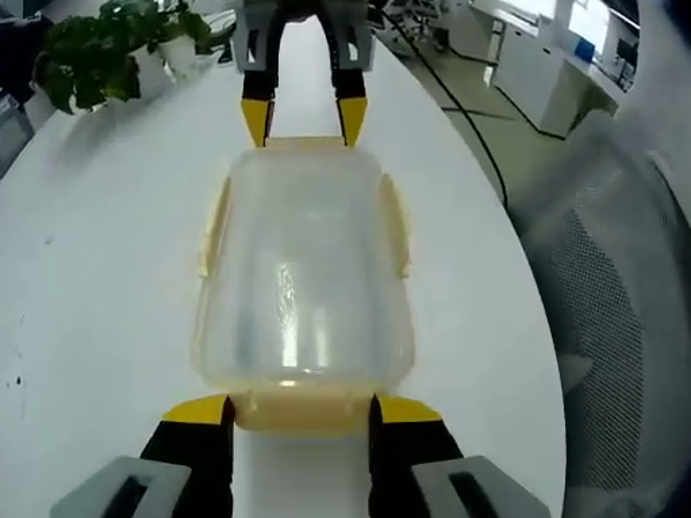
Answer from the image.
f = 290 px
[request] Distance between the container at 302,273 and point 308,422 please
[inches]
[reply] 3.6
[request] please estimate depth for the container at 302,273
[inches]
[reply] 6.9
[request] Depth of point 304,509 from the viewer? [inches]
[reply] 5.6
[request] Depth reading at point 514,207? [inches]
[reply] 11.4
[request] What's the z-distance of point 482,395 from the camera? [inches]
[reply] 7.4
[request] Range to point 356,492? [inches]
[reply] 5.9
